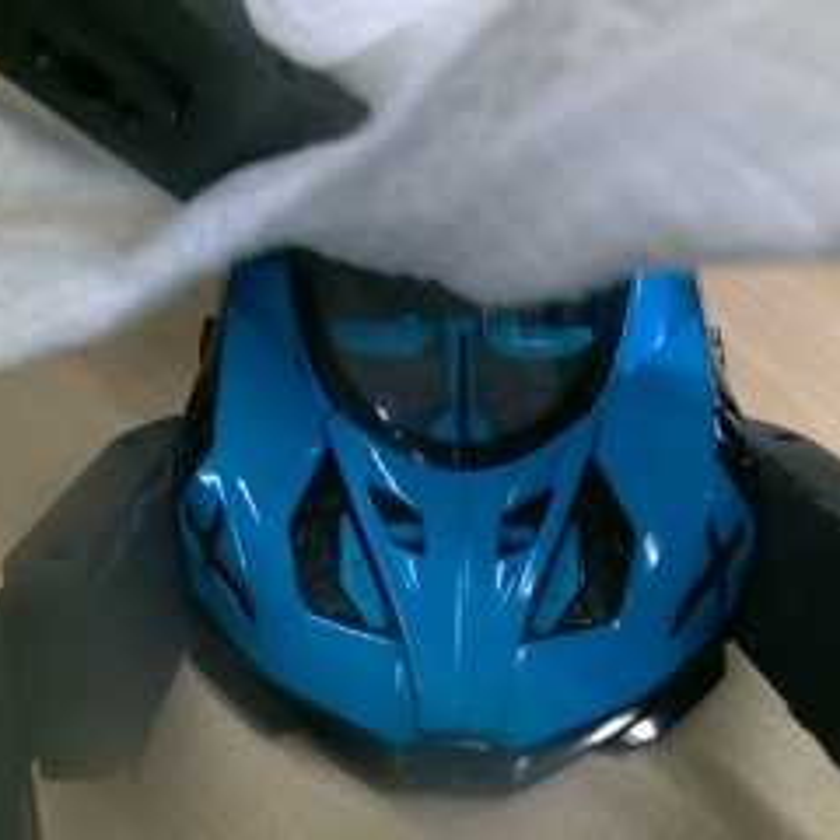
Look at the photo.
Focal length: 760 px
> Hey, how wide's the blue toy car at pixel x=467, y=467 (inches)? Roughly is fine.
Best guess: 2 in.
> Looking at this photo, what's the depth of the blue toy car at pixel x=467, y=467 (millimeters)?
I'd say 76 mm.
